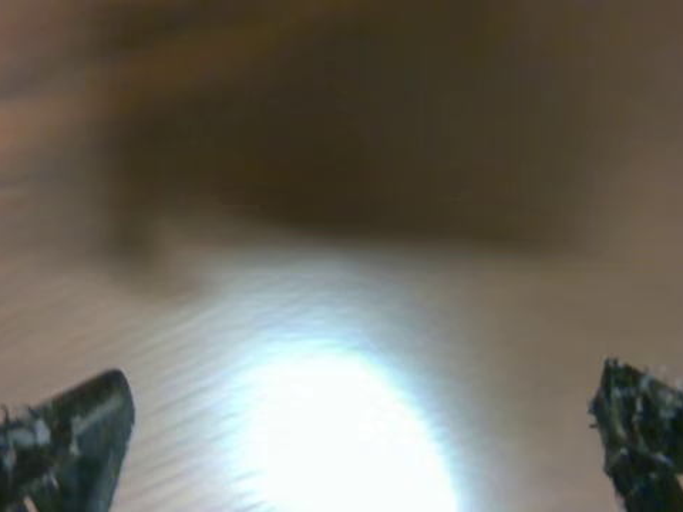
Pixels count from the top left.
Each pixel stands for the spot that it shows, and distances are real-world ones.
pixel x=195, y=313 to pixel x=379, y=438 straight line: 7 centimetres
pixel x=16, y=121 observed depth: 13 centimetres
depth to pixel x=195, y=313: 14 centimetres
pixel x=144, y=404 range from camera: 14 centimetres
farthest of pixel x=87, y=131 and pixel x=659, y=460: Pixel x=87, y=131
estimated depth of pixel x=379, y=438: 15 centimetres
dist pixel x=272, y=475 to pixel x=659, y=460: 11 centimetres
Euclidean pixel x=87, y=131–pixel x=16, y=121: 2 centimetres
